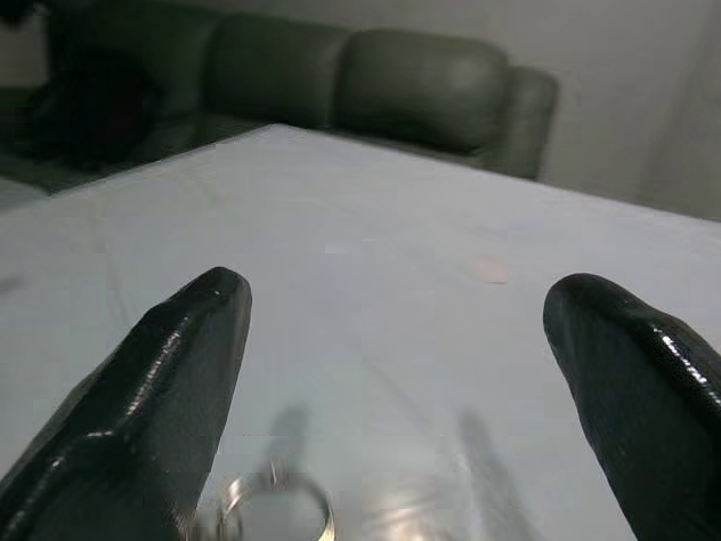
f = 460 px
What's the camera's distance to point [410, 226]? around 44.4 centimetres
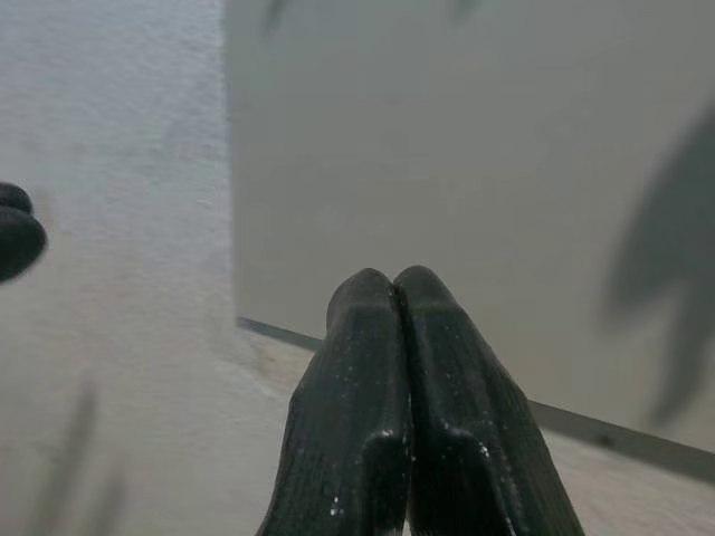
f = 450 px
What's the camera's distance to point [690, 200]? around 10.8 centimetres
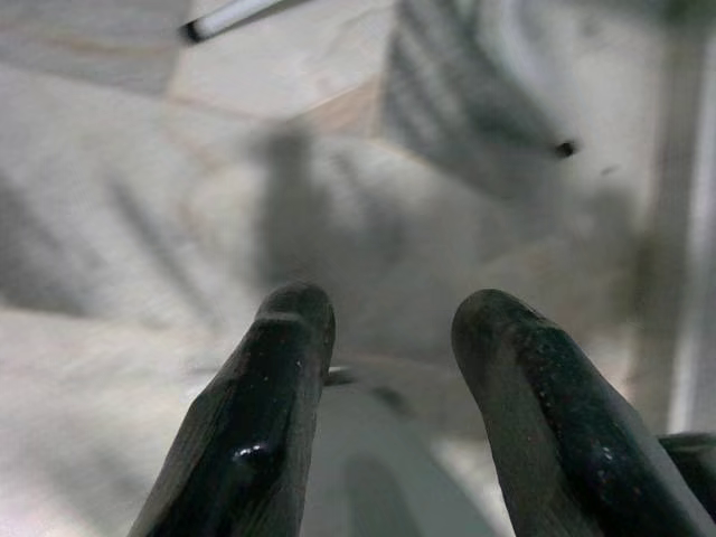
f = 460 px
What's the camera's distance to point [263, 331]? around 7.2 centimetres
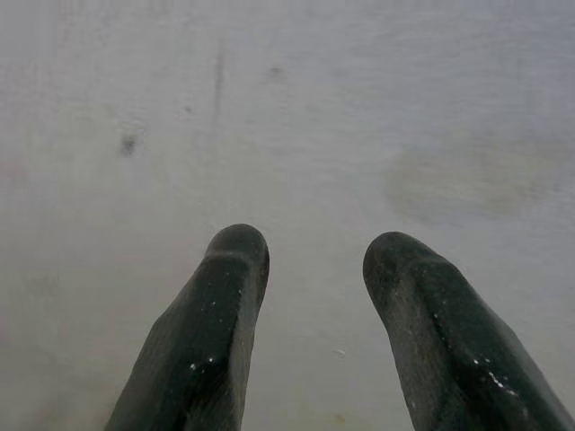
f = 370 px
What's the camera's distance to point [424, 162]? around 19.0 centimetres
